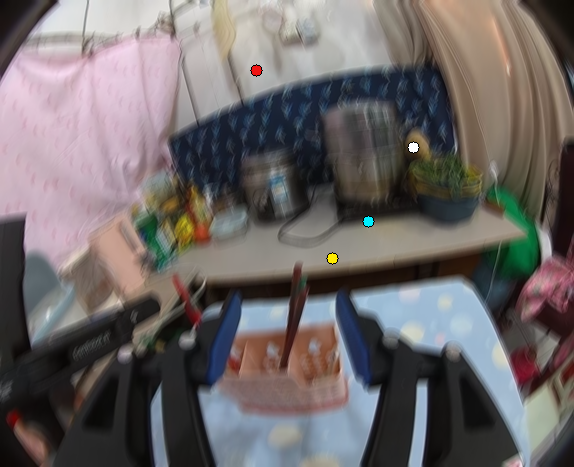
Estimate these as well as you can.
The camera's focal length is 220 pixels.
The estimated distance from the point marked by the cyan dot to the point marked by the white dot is 33.2 centimetres.
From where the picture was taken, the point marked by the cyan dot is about 68.5 centimetres away.
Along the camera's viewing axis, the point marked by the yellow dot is 56.9 centimetres out.
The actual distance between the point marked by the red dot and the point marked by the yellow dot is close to 100.0 centimetres.
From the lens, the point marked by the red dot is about 88.0 centimetres away.
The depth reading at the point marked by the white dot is 65.5 centimetres.
